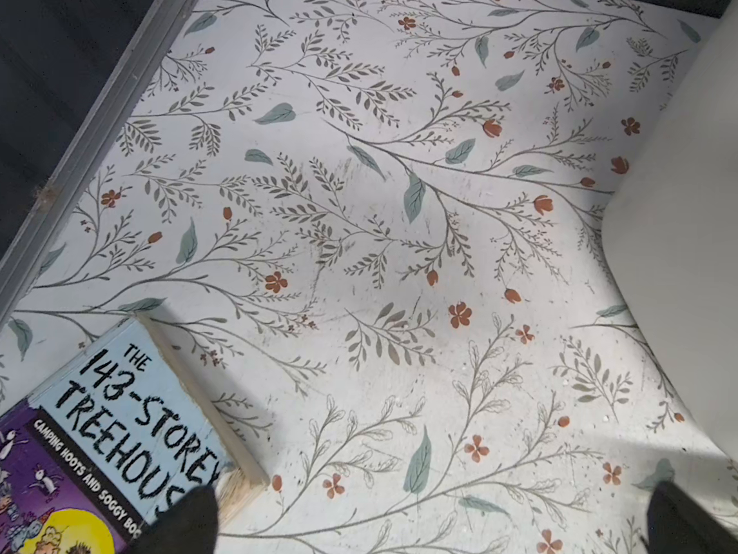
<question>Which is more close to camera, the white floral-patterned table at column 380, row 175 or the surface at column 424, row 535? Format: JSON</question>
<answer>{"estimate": "surface at column 424, row 535"}</answer>
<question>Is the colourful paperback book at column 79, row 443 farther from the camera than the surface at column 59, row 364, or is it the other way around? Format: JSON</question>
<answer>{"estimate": "surface at column 59, row 364"}</answer>
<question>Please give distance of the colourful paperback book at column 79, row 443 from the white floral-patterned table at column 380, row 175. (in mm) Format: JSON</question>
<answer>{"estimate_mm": 237}</answer>
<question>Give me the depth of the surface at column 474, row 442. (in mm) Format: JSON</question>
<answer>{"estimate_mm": 264}</answer>
